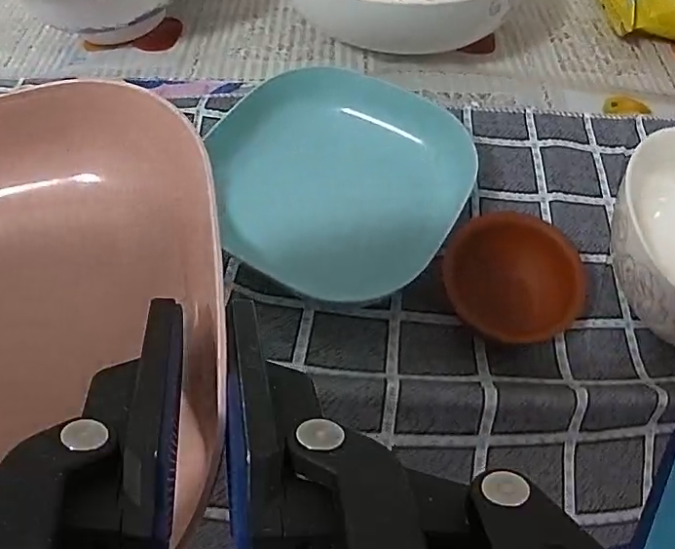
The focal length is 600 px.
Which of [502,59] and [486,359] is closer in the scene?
[486,359]

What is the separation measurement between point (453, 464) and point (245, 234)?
161mm

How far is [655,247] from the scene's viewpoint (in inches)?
11.77

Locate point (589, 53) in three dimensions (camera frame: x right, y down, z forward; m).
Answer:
(0.202, -0.157, 0.414)

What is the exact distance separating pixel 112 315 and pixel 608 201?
0.975 feet

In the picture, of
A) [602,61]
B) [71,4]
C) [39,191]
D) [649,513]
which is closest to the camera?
[39,191]

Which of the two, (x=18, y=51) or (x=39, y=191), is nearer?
(x=39, y=191)

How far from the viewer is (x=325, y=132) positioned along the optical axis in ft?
1.151

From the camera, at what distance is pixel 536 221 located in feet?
0.964

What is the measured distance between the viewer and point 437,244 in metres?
0.288

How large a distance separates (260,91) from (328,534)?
12.10 inches

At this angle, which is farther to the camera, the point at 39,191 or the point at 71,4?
the point at 71,4

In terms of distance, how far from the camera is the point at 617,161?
0.347 metres

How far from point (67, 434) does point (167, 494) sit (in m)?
0.016

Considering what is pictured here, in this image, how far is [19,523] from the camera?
0.059 metres

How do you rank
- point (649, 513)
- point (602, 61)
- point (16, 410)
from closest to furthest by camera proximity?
point (16, 410) → point (649, 513) → point (602, 61)

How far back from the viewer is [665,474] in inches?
9.75

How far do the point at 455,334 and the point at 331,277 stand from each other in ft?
0.229

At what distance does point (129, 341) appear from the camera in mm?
133

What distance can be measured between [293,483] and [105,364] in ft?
0.232

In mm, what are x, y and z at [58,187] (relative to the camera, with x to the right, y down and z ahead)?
(-76, -23, 151)

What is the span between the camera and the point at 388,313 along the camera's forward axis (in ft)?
0.987

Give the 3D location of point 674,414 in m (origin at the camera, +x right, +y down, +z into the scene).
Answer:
(0.166, 0.073, 0.254)
